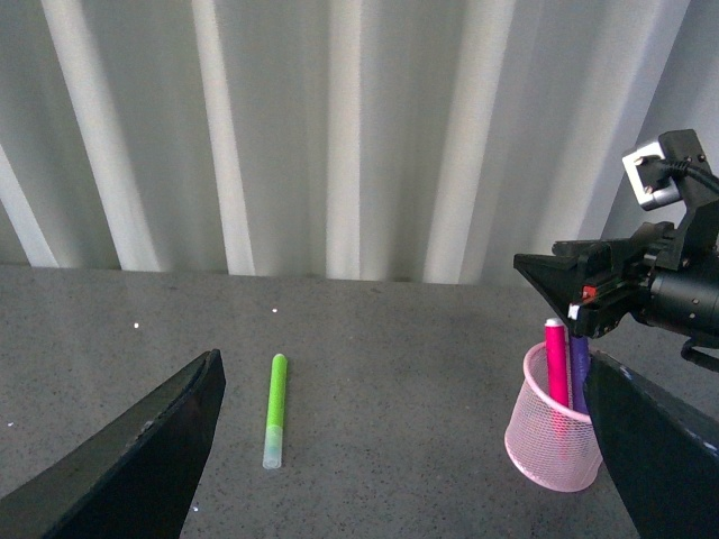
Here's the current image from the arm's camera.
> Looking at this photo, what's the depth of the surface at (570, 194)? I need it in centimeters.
59.6 centimeters
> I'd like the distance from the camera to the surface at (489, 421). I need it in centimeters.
44.6 centimeters
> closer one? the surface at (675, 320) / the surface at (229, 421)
the surface at (675, 320)
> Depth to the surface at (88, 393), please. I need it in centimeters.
45.4 centimeters
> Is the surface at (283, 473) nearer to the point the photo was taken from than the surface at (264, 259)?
yep
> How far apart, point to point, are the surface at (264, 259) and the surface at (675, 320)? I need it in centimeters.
50.6 centimeters
